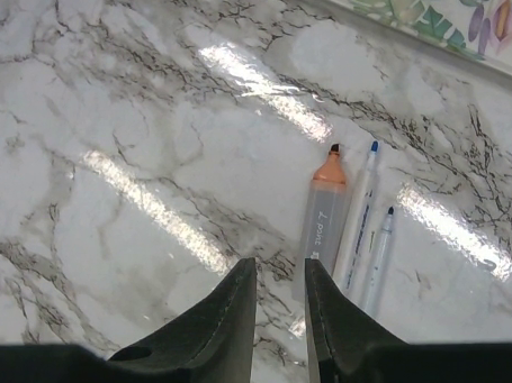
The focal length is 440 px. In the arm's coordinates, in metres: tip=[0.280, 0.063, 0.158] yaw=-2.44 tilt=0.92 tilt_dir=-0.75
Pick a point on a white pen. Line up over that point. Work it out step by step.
White pen: at (356, 225)
Going straight down, the gripper lands at: (319, 250)
Error right in the picture ≈ 0.023 m
Error up in the picture ≈ 0.016 m
Picture right, in the arm's axes = (cos(yaw), sin(yaw)) = (cos(-2.44), sin(-2.44)) = (-0.764, -0.645)
Picture up, in the arm's axes = (-sin(yaw), cos(yaw)) = (0.645, -0.764)
Move = error right × picture right + error up × picture up = 0.023 × (-0.764, -0.645) + 0.016 × (0.645, -0.764) = (-0.007, -0.027) m
New position = tip + move = (0.280, 0.063) + (-0.007, -0.027) = (0.273, 0.036) m
Length of the move = √((-0.007)² + (-0.027)²) = 0.028 m
Already lined up (within 0.02 m)? 0.028 ≥ 0.02, so no
